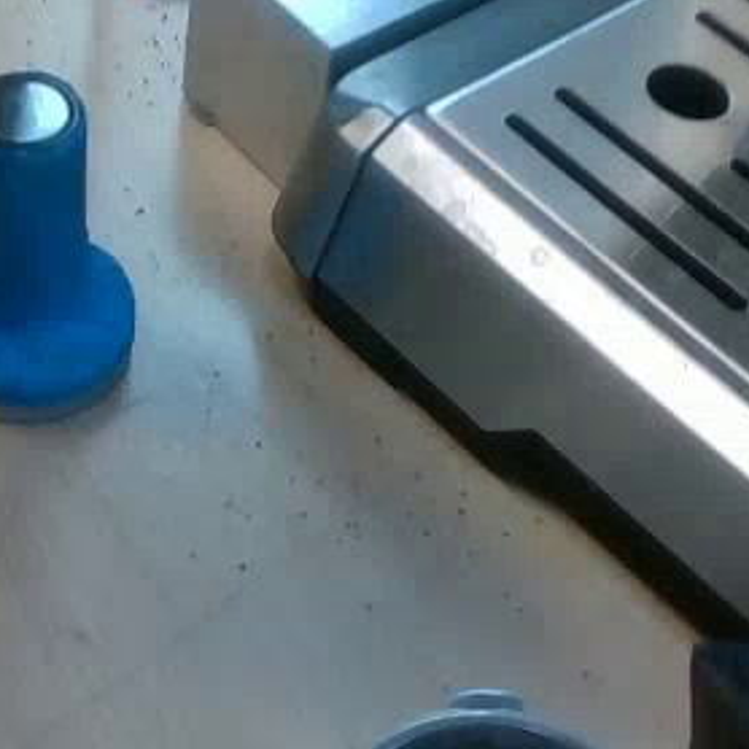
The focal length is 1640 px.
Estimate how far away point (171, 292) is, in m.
0.40
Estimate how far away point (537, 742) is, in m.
0.29
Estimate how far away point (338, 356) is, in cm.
39.1
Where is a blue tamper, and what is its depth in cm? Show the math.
Position in the image: (22, 311)
Opposite edges: (22, 74), (22, 418)
Apparent span = 418 − 74 = 344 px
Physical span ≈ 7.6 cm
Distance = focal length × physical span ÷ apparent span = 1640 × 7.6 ÷ 344 = 36.2 cm
